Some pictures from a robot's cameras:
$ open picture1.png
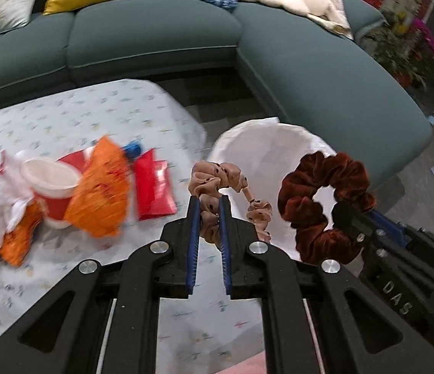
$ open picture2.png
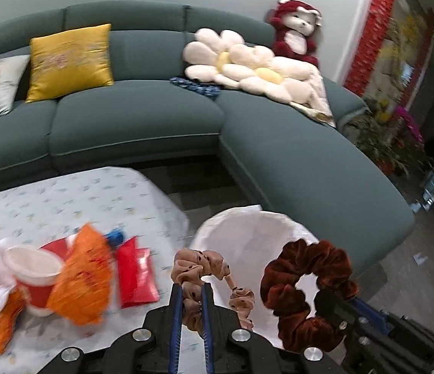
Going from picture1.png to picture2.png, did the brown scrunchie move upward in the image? no
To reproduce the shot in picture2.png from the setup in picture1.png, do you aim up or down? up
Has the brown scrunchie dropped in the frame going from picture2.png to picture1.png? no
